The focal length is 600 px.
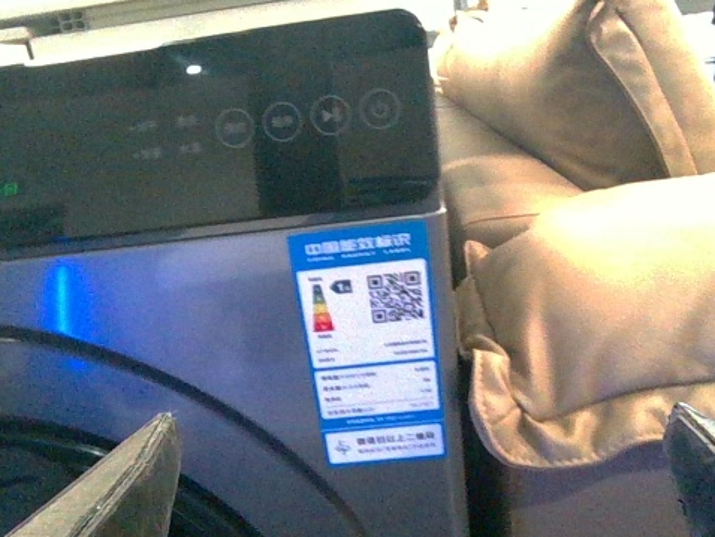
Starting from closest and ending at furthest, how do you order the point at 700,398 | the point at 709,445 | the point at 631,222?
the point at 709,445 < the point at 700,398 < the point at 631,222

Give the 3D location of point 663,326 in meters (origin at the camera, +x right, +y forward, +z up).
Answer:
(0.169, 0.327, -0.032)

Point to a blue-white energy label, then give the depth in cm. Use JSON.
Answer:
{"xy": [371, 346], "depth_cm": 30.9}

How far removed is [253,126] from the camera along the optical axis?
0.276 meters

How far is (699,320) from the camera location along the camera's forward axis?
1.069 feet

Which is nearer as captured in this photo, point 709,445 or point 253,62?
point 709,445

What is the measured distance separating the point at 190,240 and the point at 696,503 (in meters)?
0.249

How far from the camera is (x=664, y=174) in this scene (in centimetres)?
59.7

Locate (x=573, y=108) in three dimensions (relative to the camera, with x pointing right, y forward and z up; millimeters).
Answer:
(235, 653, 174)

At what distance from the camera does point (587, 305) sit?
1.101 feet

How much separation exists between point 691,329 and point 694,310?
0.036ft

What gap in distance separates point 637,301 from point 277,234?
203 mm

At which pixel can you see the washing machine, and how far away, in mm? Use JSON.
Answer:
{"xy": [178, 331], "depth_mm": 309}

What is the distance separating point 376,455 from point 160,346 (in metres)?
0.132

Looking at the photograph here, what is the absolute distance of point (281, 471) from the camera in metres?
0.338

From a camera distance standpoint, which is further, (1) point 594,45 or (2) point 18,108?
(1) point 594,45

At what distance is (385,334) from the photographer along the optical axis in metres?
0.306

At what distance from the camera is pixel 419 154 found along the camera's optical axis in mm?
277

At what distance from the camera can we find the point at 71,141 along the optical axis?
0.921 feet

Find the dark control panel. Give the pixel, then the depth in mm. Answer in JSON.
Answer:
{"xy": [148, 121], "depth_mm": 277}
